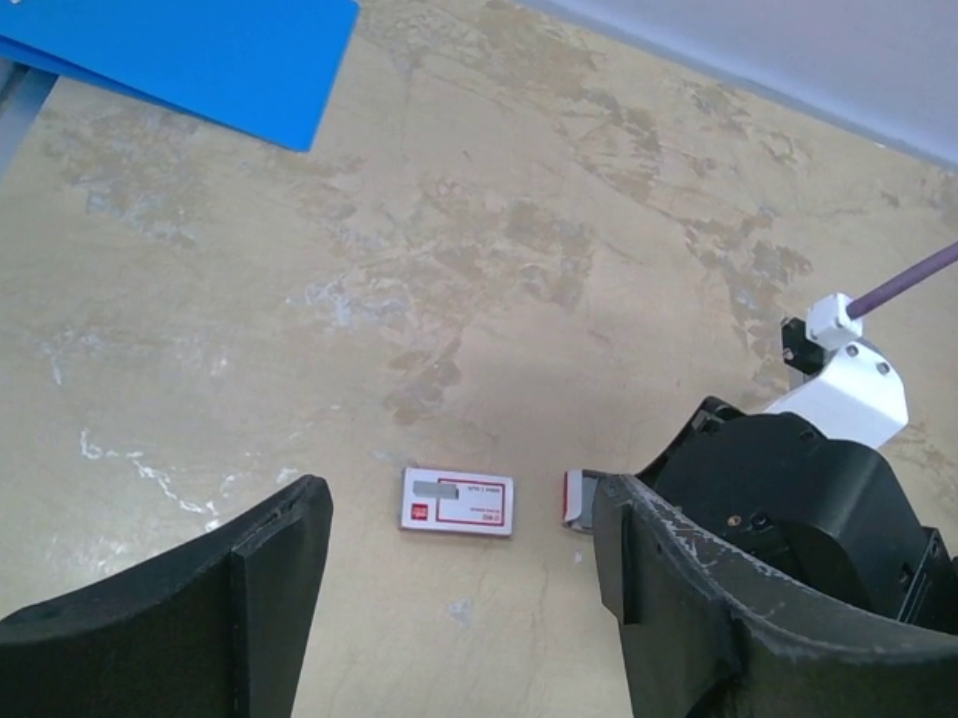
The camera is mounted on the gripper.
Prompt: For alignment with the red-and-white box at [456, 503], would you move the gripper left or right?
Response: left

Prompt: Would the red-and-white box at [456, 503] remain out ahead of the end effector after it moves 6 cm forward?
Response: yes

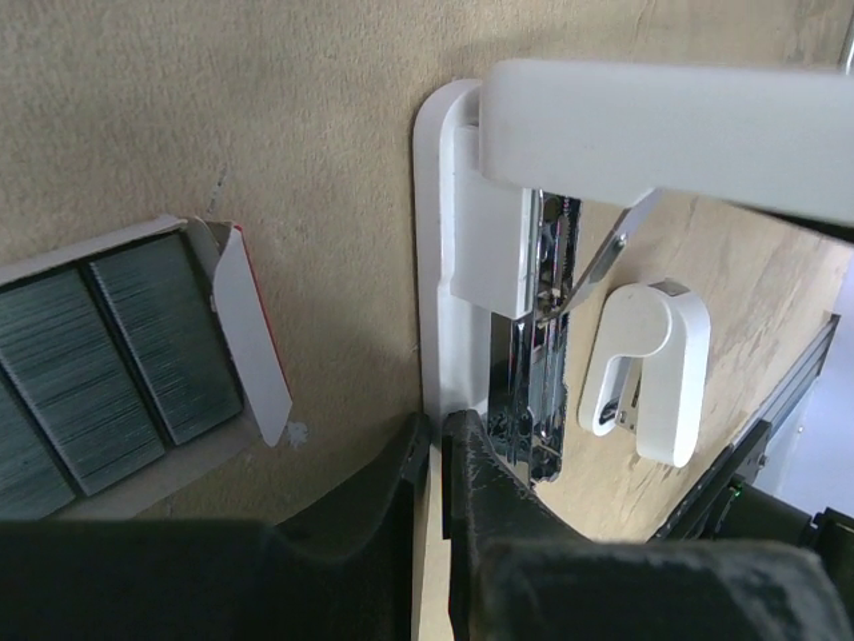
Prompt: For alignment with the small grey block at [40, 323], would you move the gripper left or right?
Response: left

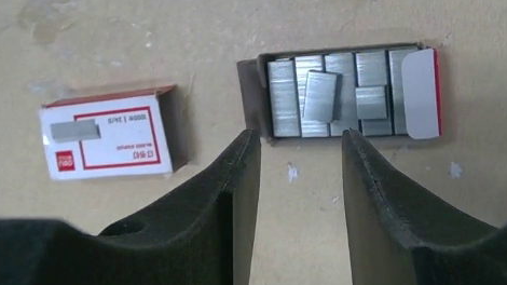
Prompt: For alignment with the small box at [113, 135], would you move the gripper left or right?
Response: left

